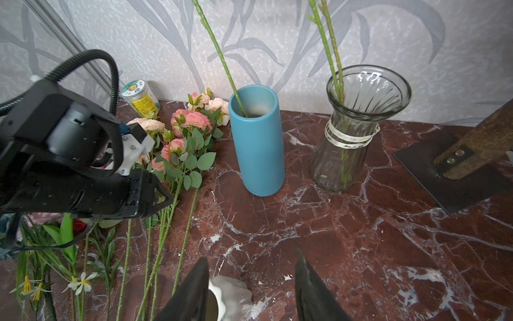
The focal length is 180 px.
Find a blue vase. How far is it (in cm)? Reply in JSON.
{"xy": [258, 138], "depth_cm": 25.8}
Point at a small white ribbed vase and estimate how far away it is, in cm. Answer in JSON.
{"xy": [230, 292], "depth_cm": 19.6}
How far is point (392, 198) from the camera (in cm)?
37.0
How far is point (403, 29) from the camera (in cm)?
34.8
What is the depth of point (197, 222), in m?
0.402
